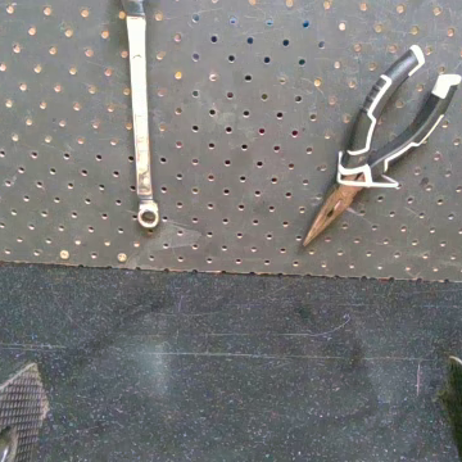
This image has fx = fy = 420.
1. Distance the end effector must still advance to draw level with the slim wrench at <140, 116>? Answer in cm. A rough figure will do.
Roughly 24cm
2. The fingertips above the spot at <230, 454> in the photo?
Yes
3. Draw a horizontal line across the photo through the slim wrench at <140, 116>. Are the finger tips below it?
Yes
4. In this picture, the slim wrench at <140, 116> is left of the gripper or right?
Left
